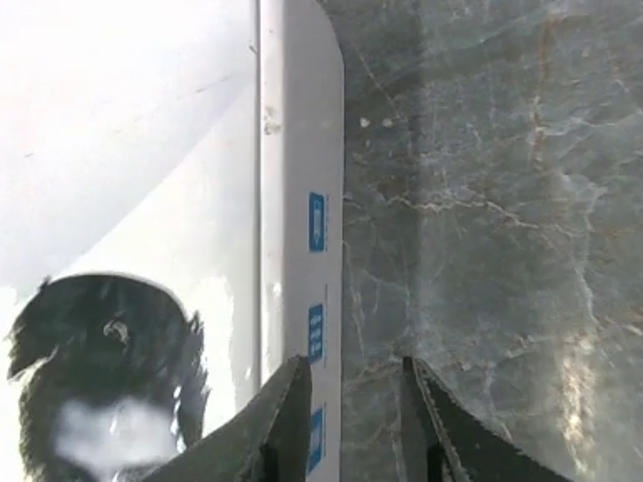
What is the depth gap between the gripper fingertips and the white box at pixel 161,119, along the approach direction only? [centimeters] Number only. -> 4.8
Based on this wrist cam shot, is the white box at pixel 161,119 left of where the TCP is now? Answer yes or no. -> Yes.
